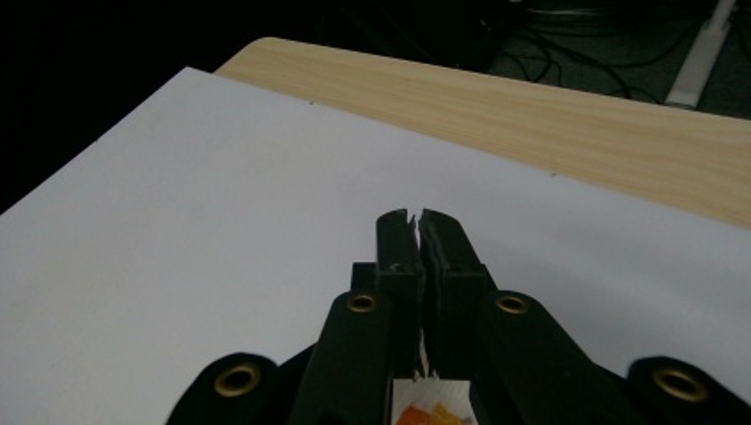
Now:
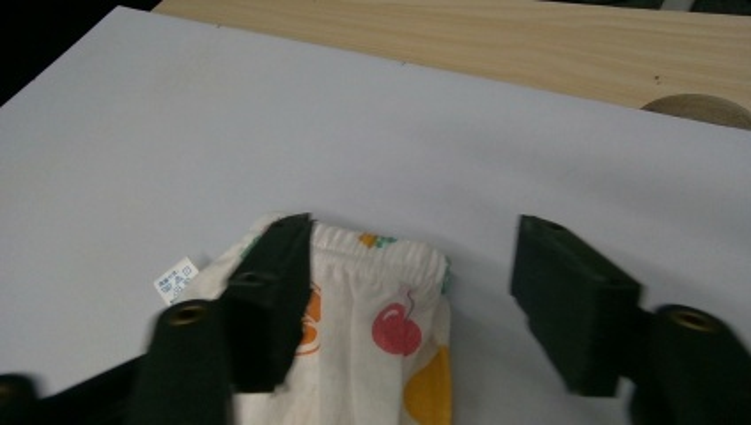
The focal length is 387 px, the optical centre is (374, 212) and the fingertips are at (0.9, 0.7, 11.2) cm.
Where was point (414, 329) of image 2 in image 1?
out of view
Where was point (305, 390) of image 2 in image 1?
out of view
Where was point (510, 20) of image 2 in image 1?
[649, 127]
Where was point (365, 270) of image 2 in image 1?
out of view
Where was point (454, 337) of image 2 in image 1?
out of view
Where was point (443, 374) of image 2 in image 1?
out of view
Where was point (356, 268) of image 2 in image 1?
out of view
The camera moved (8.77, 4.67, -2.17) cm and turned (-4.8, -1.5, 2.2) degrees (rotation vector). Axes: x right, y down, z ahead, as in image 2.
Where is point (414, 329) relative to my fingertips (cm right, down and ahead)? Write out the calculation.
Same point in image 1: out of view, so can't triangulate
Depth by eye ≈ 11.7 cm
Right of the camera = (x − centre x) × depth ÷ focal length = (414 − 374) × 11.7 ÷ 387 = 1.2 cm
Down from the camera = (y − centre y) × depth ÷ focal length = (329 − 212) × 11.7 ÷ 387 = 3.5 cm
From the fingertips = (right, down, depth) − fingertips = (1.2, 3.5, 11.7) − (0.9, 0.7, 11.2) = (0.3, 2.8, 0.5) cm
Between the fingers? no
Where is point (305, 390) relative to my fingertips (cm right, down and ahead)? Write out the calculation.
Same point in image 1: out of view, so can't triangulate
Depth by eye ≈ 12.5 cm
Right of the camera = (x − centre x) × depth ÷ focal length = (305 − 374) × 12.5 ÷ 387 = -2.2 cm
Down from the camera = (y − centre y) × depth ÷ focal length = (390 − 212) × 12.5 ÷ 387 = 5.7 cm
From the fingertips = (right, down, depth) − fingertips = (-2.2, 5.7, 12.5) − (0.9, 0.7, 11.2) = (-3.1, 5.0, 1.3) cm
Between the fingers? no
